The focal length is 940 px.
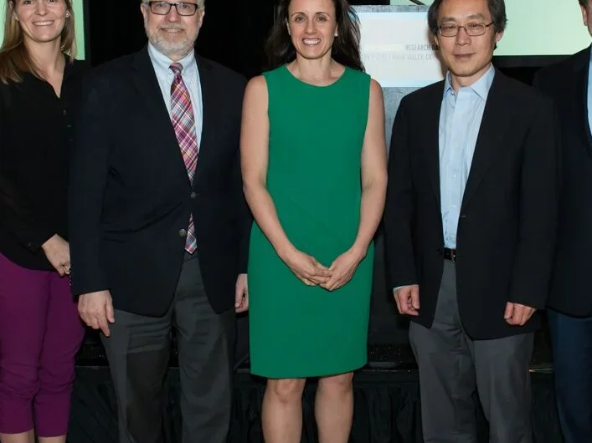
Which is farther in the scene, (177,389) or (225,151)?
(177,389)

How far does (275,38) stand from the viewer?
2.54 meters

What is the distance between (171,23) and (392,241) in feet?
2.71

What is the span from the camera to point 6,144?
8.45 ft

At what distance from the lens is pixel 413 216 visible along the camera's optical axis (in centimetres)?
254

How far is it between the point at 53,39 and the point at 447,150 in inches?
44.1

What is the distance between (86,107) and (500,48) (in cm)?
300

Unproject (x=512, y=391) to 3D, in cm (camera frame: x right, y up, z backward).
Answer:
(57, -45, -246)

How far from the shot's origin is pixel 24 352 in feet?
8.82

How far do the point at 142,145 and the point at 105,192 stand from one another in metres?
0.17

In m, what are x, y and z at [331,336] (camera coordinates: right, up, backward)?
(0.10, -0.31, -2.56)

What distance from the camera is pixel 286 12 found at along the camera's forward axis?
97.0 inches

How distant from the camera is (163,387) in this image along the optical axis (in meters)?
2.81

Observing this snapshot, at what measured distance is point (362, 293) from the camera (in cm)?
259

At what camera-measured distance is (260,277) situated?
101 inches

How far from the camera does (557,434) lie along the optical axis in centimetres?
286

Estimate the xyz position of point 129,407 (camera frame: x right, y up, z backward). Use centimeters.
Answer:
(-46, -52, -270)

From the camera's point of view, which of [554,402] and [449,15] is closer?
[449,15]

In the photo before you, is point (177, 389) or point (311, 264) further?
point (177, 389)

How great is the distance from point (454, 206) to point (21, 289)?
1.20 m

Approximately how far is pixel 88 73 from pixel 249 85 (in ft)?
1.47
